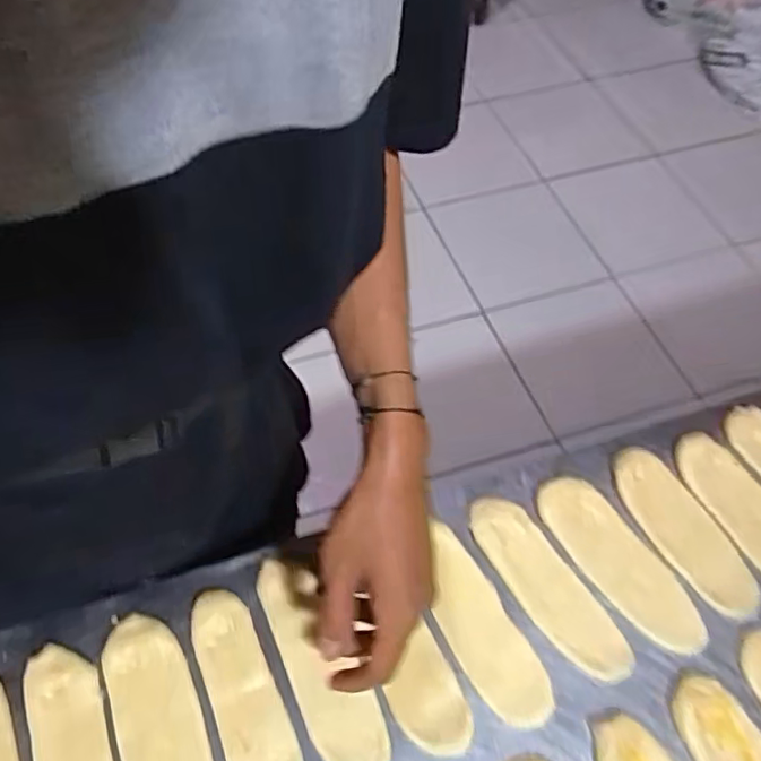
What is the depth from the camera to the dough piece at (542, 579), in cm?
55.1
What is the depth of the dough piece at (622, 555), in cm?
56.2
